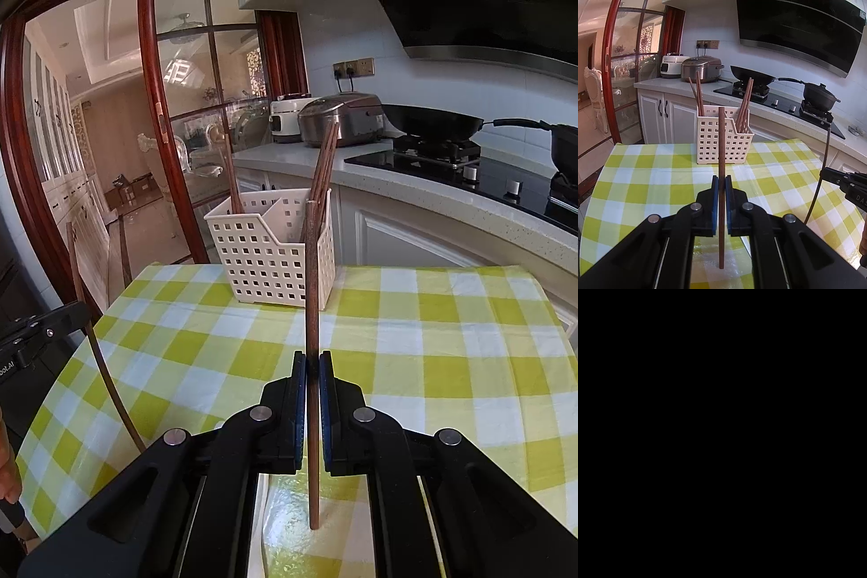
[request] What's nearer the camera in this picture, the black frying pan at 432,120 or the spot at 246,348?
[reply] the spot at 246,348
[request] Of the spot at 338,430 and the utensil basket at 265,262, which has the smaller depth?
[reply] the spot at 338,430
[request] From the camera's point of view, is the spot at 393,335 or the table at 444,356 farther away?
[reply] the spot at 393,335
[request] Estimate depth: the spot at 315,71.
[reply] 45.4in
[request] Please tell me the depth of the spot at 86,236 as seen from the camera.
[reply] 73.5in
